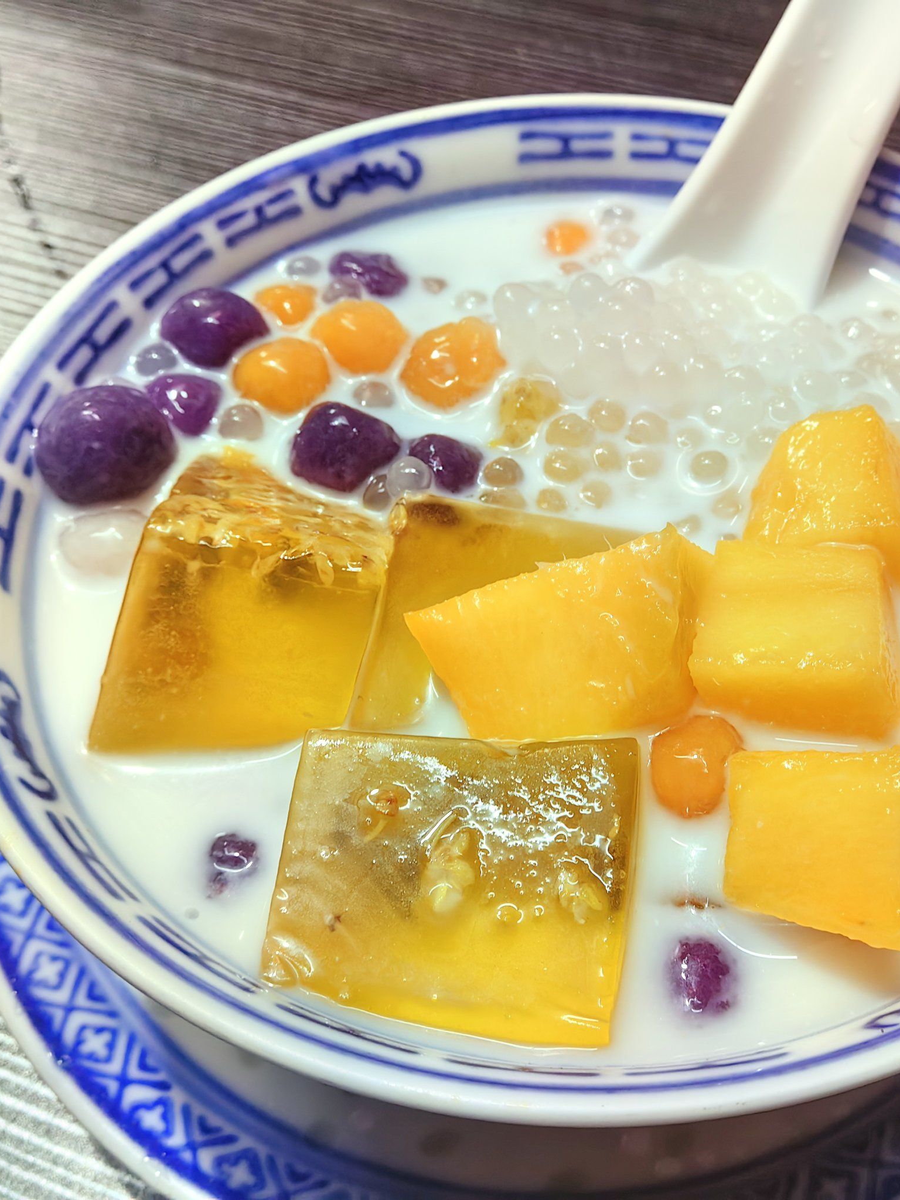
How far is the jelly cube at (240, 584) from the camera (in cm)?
14.3
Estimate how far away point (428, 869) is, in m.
0.114
